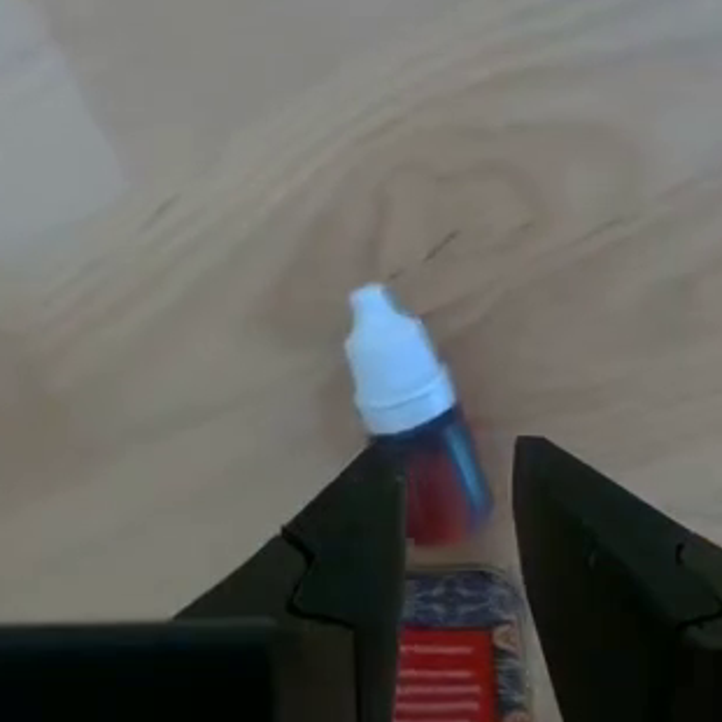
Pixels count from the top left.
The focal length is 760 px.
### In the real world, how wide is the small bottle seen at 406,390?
Looks like 0.7 inches.

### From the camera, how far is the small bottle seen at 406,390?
5.5 inches or so.

